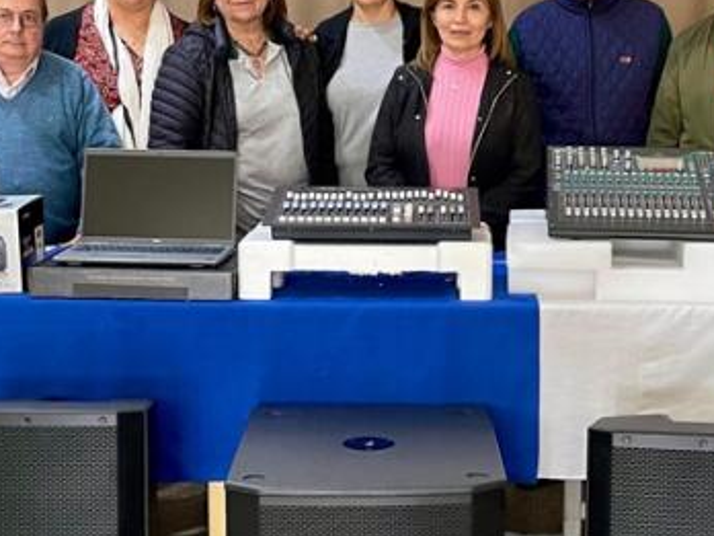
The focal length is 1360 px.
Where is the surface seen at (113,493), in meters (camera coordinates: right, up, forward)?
(-0.41, -0.38, 2.36)

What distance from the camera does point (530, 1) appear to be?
458cm

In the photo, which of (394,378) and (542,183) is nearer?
(394,378)

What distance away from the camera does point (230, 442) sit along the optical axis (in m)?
2.62

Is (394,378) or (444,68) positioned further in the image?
(444,68)

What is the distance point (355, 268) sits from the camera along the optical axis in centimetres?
259

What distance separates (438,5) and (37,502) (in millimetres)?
1701

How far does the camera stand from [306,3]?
4622 mm

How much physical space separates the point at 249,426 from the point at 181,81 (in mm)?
1355

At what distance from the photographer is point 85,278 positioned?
2623 millimetres

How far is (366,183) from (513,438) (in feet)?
3.94

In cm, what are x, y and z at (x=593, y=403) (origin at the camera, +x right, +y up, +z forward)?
(46, -26, 258)

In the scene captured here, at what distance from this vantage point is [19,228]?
2.69 m

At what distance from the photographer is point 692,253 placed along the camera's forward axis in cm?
253

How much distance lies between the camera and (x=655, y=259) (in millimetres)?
2619

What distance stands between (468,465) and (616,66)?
1.94m

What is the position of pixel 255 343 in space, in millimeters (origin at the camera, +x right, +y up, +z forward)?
(-190, -144, 2596)

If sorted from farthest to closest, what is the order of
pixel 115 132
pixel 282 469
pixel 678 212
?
pixel 115 132 > pixel 678 212 > pixel 282 469

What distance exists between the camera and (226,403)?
8.58 feet

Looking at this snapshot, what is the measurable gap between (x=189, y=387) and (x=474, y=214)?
64 centimetres

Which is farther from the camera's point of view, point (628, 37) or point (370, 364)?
point (628, 37)

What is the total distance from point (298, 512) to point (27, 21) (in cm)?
173

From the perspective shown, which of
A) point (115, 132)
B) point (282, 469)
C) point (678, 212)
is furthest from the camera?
point (115, 132)
